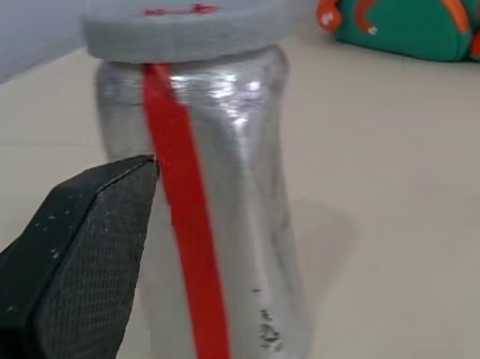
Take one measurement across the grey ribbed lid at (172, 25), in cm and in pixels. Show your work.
Real span ≈ 5.1 cm
Edges: (84, 30), (285, 20)
Span in pixels = √((285 − 84)² + (30 − 20)²) = 201 px
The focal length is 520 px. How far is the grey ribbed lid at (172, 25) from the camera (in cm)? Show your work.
Distance from the camera = focal length × real span ÷ span in pixels = 520 × 5.1 ÷ 201 = 13.2 cm
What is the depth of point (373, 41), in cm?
53.4
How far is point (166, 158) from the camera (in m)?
0.126
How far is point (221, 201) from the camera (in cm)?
13.2
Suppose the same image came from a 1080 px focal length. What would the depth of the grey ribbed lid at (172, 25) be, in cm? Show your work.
Distance from the camera = focal length × real span ÷ span in pixels = 1080 × 5.1 ÷ 201 = 27.4 cm
